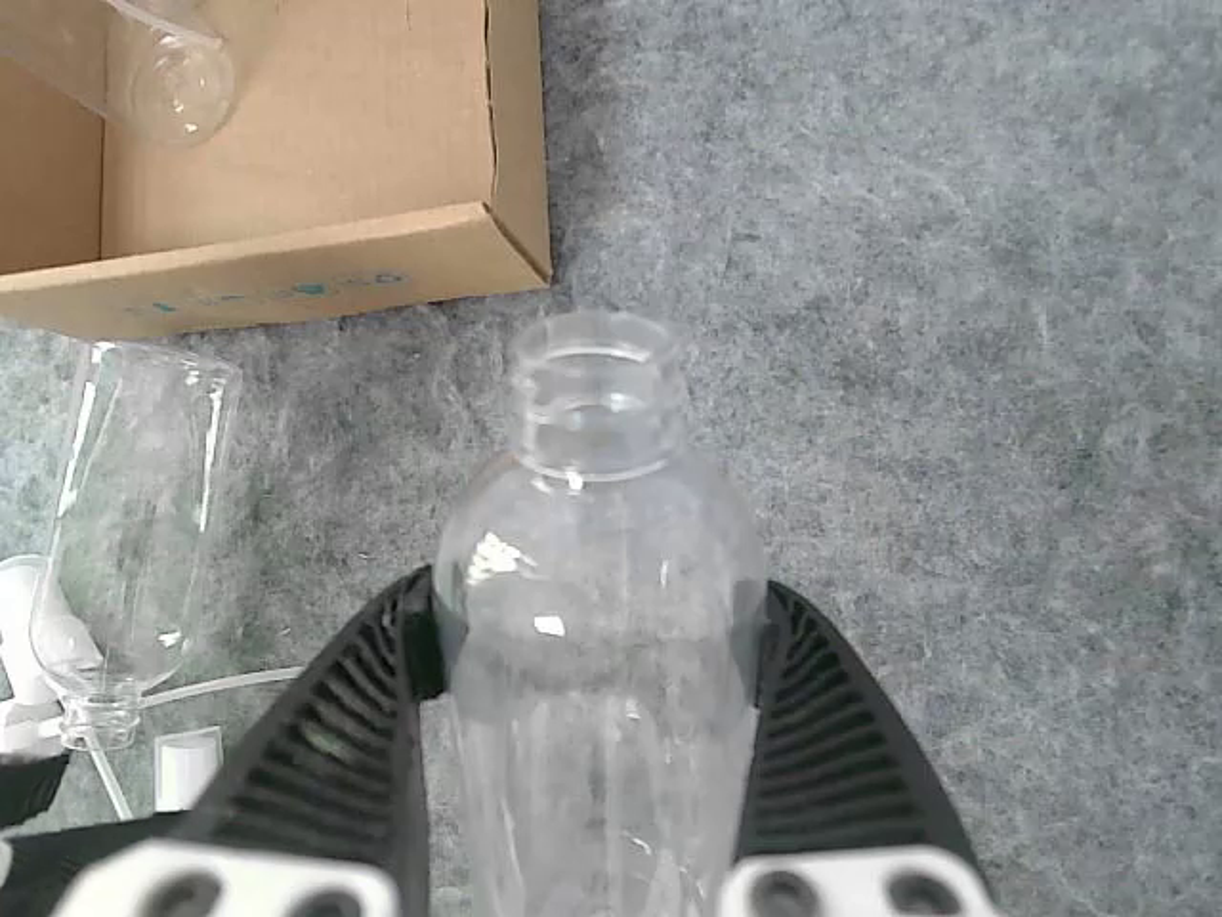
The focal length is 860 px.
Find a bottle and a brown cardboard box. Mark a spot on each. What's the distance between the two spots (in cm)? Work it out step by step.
Bottle: at (155, 405), depth ~ 28.0 cm
Brown cardboard box: at (371, 176), depth ~ 27.8 cm
Gap across the image ~ 10.2 cm
Depth gap = 28.0 - 27.8 = 0.2 cm
Total distance = sqrt(gap across the image**2 + depth gap**2) = sqrt(10.2**2 + 0.2**2) = 10.2 cm
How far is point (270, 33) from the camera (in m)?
0.295
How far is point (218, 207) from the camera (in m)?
0.287
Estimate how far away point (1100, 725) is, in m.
0.215
